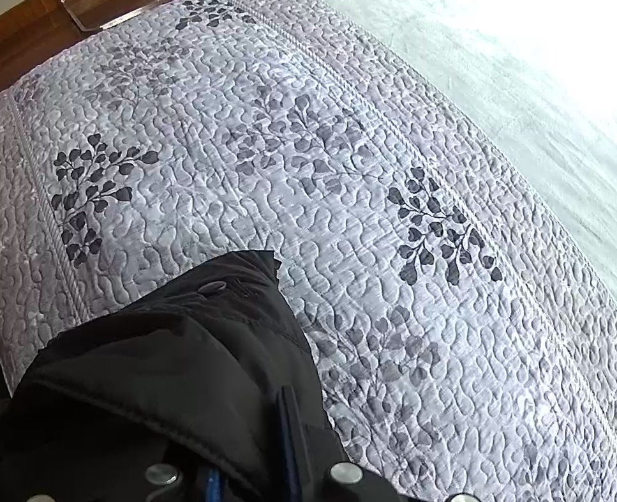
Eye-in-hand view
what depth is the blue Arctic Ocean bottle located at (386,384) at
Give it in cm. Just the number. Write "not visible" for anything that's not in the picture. not visible
